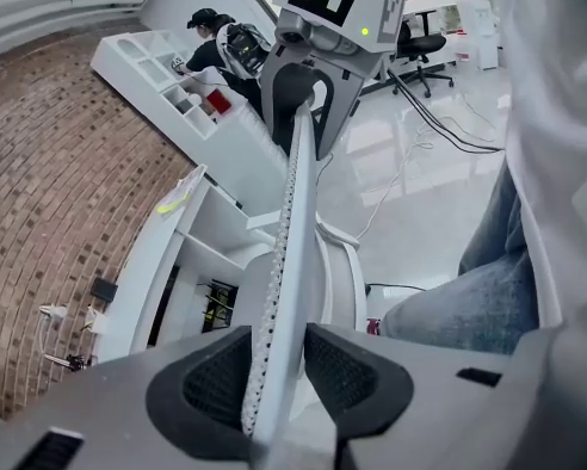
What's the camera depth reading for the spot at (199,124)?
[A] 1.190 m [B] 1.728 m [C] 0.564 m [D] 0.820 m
[A] 1.190 m
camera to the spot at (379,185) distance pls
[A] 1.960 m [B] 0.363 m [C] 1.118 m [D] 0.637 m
[C] 1.118 m
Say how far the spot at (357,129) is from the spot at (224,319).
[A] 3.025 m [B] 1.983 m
[B] 1.983 m
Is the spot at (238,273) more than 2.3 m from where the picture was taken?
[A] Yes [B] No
[B] No
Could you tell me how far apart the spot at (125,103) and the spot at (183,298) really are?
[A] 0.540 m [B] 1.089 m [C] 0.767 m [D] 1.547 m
[D] 1.547 m
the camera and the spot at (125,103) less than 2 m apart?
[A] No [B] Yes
[B] Yes
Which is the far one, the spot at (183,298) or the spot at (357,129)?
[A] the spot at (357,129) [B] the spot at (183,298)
[A] the spot at (357,129)
